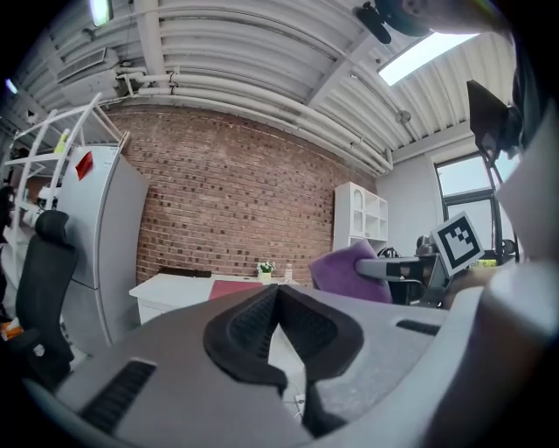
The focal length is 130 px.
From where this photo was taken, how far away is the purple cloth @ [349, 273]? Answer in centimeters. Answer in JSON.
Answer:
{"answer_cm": 21}
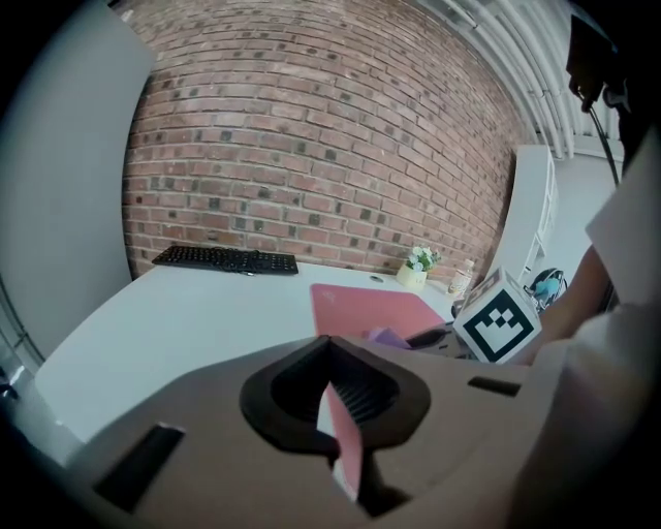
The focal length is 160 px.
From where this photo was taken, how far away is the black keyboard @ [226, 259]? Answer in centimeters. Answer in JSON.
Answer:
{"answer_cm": 41}
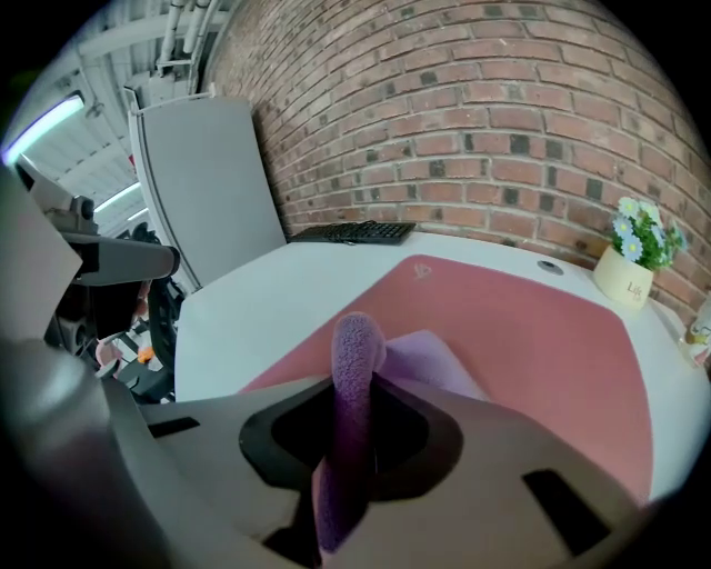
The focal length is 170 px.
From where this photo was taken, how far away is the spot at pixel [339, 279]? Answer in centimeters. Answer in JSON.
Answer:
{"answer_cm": 30}
